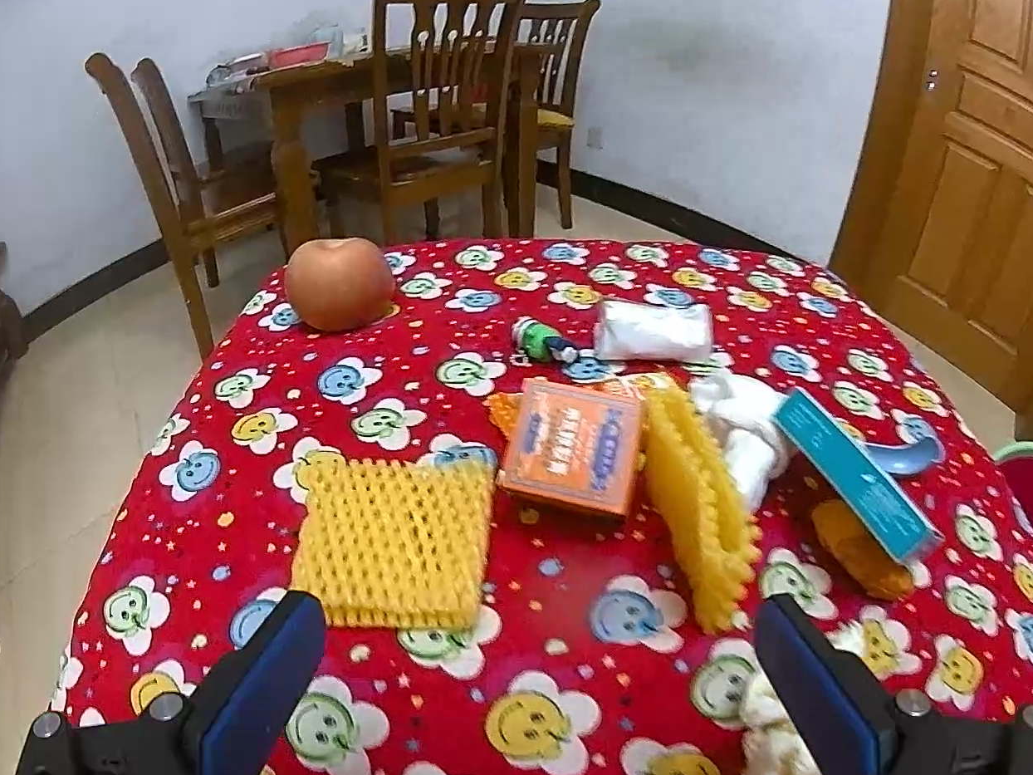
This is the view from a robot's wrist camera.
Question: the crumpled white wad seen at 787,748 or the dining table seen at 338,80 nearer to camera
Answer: The crumpled white wad, I think.

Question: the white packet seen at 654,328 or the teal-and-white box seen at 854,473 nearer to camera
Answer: The teal-and-white box, I think.

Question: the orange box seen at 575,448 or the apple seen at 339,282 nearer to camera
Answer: The orange box, I think.

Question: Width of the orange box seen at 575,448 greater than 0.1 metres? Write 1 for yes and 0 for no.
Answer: 0

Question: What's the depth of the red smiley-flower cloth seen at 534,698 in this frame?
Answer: Depth: 16.3 centimetres.

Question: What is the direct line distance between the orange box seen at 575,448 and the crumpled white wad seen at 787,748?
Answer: ~12.5 centimetres

